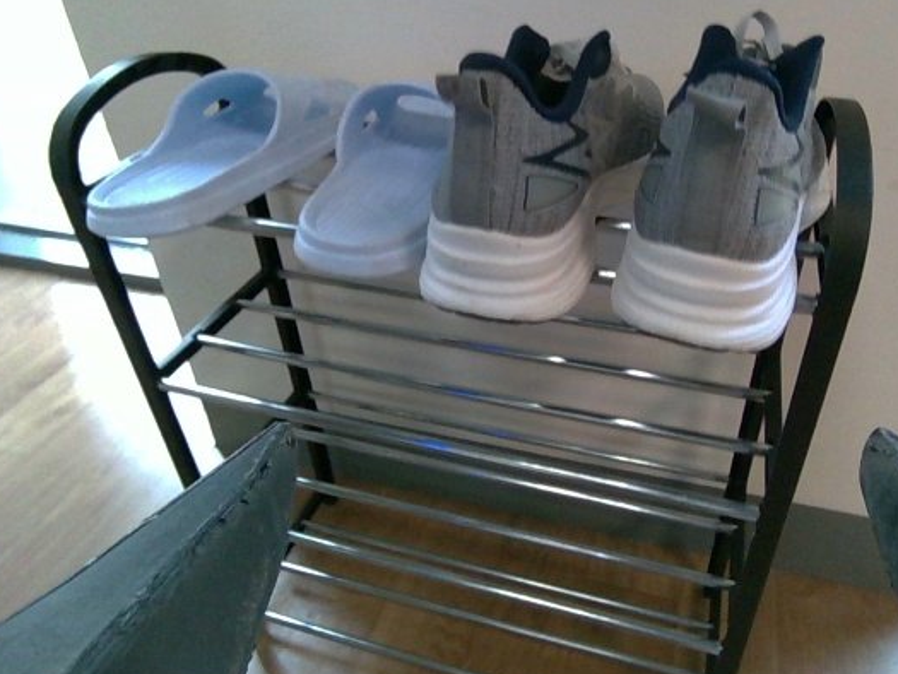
**Given the gripper's current pointing direction, how far ahead of the fingertips is the sneaker located at 555,122 (m)? Digits only.**
0.212

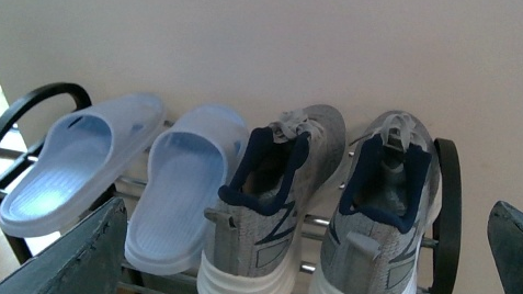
**Given the gripper's current pointing direction, how far ahead of the fingertips is the pale blue slide located at 60,189 (m)? Digits only.**
0.272

